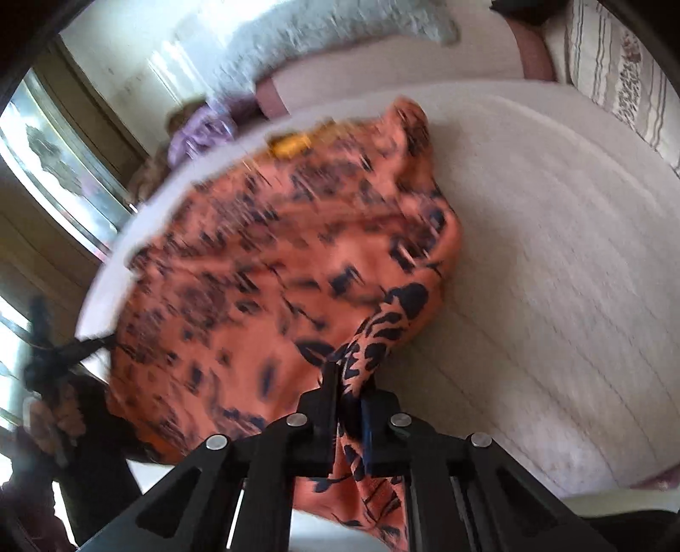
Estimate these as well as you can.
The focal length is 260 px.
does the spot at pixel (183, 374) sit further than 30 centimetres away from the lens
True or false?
false
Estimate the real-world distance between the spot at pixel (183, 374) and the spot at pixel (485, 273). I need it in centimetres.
Somewhere around 26.7 centimetres.
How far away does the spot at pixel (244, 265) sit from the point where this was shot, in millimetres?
Its depth is about 232 millimetres.
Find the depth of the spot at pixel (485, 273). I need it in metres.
About 0.162 metres from the camera.
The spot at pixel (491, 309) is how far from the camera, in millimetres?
Roughly 148 millimetres from the viewpoint.
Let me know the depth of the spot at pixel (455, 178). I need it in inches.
8.7 inches or so.
